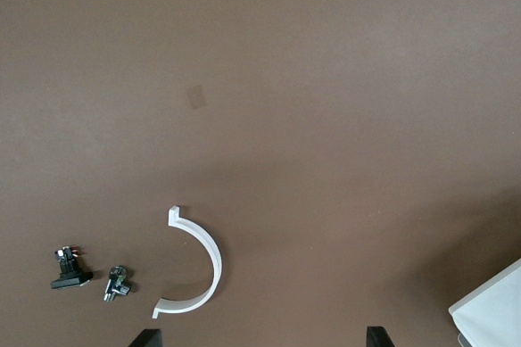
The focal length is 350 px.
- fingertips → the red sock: not in the image
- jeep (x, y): not in frame
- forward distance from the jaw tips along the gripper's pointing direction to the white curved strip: 0.370 metres
